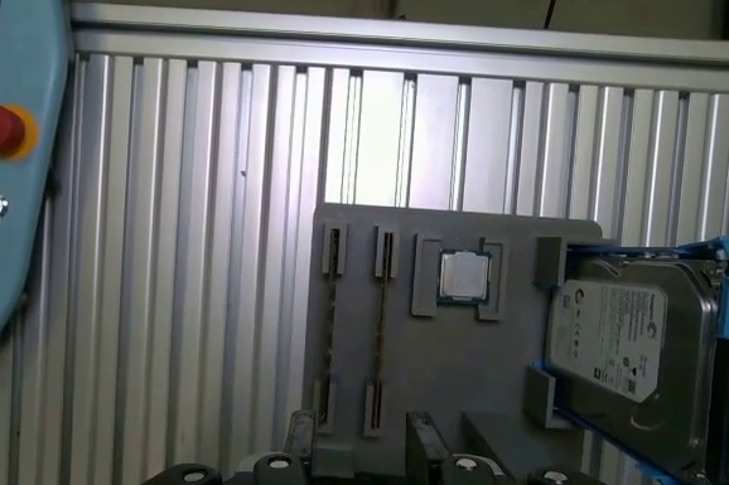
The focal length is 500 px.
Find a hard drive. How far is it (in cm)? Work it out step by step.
Position in the image: (637, 355)
Edge pixels: (636, 455), (638, 253)
Size in pixels = sqrt((638 - 636)^2 + (455 - 253)^2) = 202 px
Actual size ≈ 10.3 cm
Depth = focal length * actual size / size in pixels = 500 * 10.3 / 202 = 25.5 cm
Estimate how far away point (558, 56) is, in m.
0.357
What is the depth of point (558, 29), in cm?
36.8
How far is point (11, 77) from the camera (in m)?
0.323
